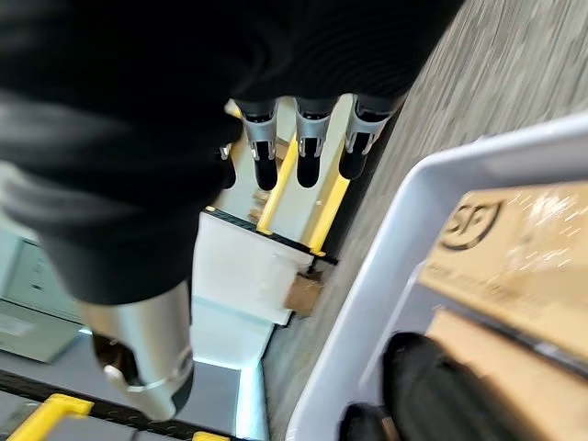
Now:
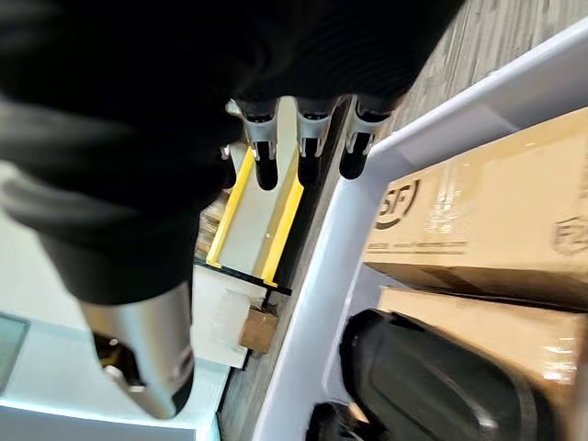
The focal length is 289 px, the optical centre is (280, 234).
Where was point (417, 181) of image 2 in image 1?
[500, 203]
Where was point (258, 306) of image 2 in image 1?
[304, 272]
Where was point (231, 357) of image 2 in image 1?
[275, 315]
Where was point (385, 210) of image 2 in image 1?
[455, 227]
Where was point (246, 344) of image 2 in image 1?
[290, 306]
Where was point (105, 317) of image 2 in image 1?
on the gripper
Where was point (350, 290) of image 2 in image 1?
[400, 303]
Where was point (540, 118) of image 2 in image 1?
out of view
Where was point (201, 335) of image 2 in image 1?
[249, 293]
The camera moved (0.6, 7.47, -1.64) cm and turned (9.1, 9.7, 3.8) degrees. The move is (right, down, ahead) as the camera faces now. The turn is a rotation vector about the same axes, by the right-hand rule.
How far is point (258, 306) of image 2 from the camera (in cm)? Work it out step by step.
Match in image 1: (304, 272)
Lens distortion: small
With the camera's turn undone = (304, 272) rotated by (-9.1, -9.7, -3.8) degrees = (259, 320)
Parallax in y = 320 - 306 = 14 px
Pixels from centre = 320 - 234 = 86 px
Depth = (focal length × move down - pixels from centre × move ahead) / parallax = (289 × 7.47 - 86 × (-1.64)) / 14 = (2158.83 - (-141.04)) / 14 = 2299.87 / 14 = 164.3 cm
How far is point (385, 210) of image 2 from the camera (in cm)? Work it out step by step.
Match in image 1: (455, 227)
Lens distortion: small
With the camera's turn undone = (455, 227) rotated by (-9.1, -9.7, -3.8) degrees = (395, 263)
Parallax in y = 263 - 210 = 53 px
Pixels from centre = 263 - 234 = 29 px
Depth = (focal length × move down - pixels from centre × move ahead) / parallax = (289 × 7.47 - 29 × (-1.64)) / 53 = (2158.83 - (-47.56)) / 53 = 2206.39 / 53 = 41.6 cm
